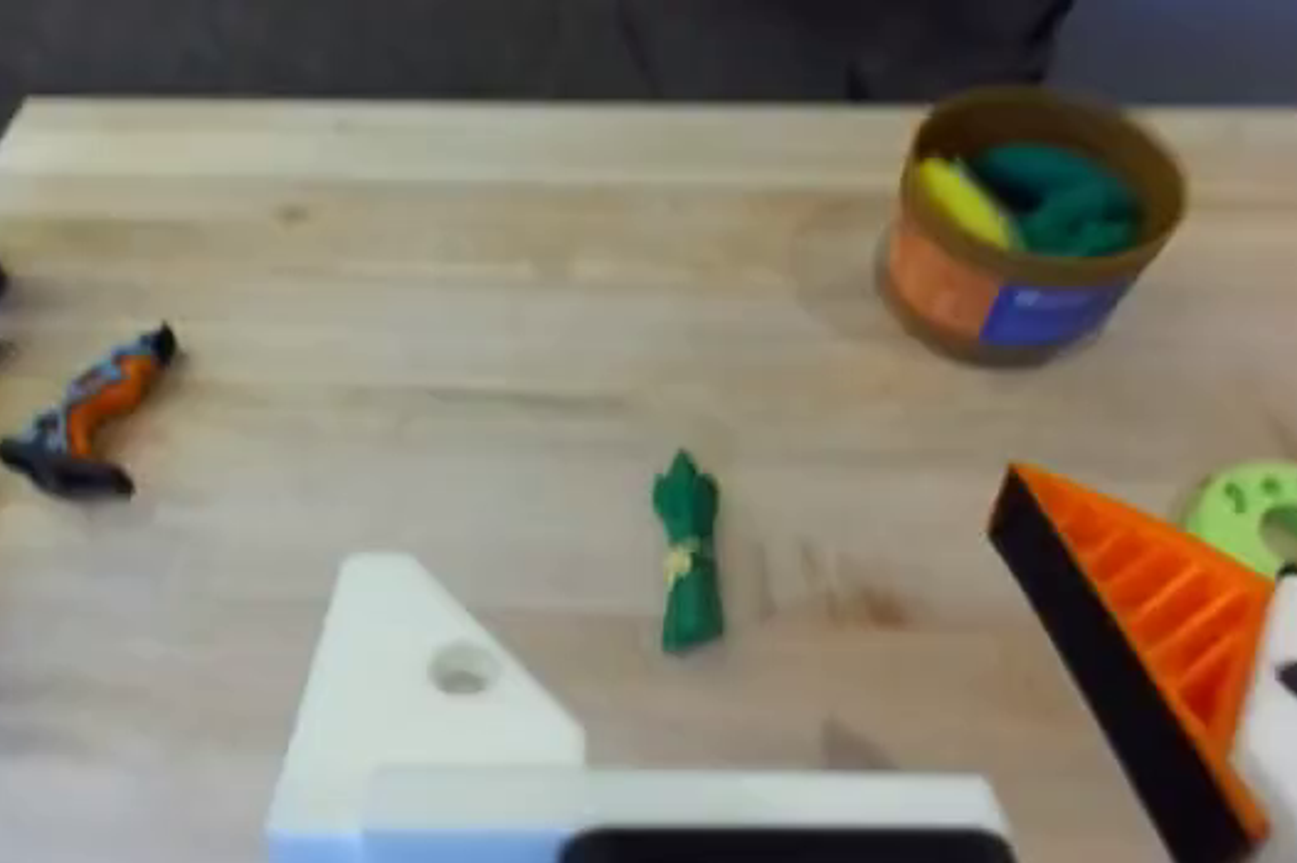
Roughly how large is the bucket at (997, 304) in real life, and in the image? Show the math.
Physical span ≈ 15.2 cm
Edges: (993, 364), (1069, 99)
Span in the image = √((1069 - 993)² + (364 - 99)²) = 276 px
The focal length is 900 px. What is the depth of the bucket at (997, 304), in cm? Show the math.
Distance from the camera = focal length · physical span / span in the image = 900 · 15.2 / 276 = 49.6 cm
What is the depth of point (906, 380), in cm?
51.4
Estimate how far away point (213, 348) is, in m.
0.552
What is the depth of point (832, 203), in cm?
59.8
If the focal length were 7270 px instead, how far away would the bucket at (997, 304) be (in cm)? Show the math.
Distance from the camera = focal length · physical span / span in the image = 7270 · 15.2 / 276 = 400.4 cm
